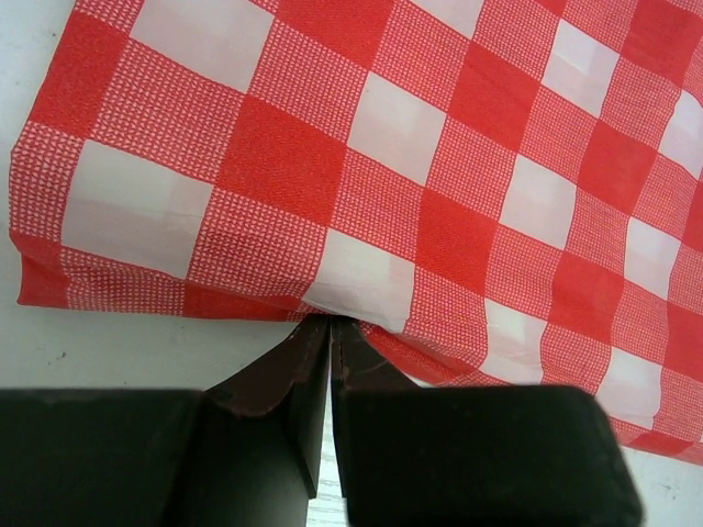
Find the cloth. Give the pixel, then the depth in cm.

x=419, y=165, 14.8 centimeters

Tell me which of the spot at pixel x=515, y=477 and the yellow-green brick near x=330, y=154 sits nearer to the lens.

yellow-green brick not found

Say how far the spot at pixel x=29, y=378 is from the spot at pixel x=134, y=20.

10.9 centimeters

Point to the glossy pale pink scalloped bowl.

not in view

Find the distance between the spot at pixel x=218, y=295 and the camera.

13.0 centimeters

